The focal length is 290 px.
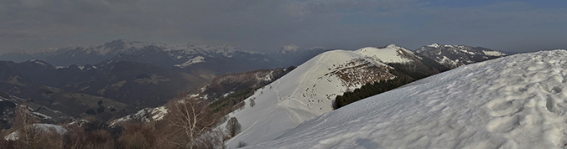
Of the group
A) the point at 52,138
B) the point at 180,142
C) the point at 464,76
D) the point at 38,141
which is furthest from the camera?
the point at 52,138

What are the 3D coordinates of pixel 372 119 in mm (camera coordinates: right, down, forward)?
(3461, 1778, 12019)

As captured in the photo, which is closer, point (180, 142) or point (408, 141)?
point (408, 141)

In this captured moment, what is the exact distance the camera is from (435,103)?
11488mm

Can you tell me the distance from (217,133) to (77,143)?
49816mm

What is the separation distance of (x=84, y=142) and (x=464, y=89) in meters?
85.2

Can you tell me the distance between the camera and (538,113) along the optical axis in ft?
27.3

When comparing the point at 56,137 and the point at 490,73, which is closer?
the point at 490,73

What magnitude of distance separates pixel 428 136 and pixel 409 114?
7.24 feet

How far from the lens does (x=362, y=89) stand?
76419mm

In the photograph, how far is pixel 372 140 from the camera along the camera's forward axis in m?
9.66

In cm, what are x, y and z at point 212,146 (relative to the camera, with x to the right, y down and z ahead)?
(-839, 829, 3266)

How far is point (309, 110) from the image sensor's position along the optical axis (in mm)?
63918

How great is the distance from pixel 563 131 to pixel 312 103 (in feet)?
228

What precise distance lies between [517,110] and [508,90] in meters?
1.62

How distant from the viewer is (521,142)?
7422mm

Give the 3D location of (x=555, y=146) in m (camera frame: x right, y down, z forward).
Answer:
(5.97, 1.58, 7.22)

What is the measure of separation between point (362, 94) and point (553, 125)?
60435 mm

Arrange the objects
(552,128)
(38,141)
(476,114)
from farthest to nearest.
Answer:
1. (38,141)
2. (476,114)
3. (552,128)

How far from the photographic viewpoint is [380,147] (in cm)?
903

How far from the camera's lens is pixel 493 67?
1388 centimetres

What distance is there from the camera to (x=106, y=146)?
2271 inches

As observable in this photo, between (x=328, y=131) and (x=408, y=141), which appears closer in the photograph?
(x=408, y=141)
